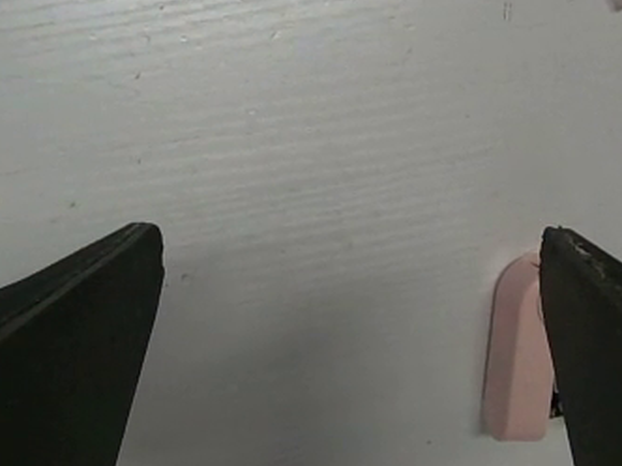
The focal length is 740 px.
Figure out whether the pink eraser at (519, 386) lies left or right of the hand.
Answer:
right
how far till the fingertips are even with the pink eraser at (519, 386)
I need it in metres.
Answer:
0.018
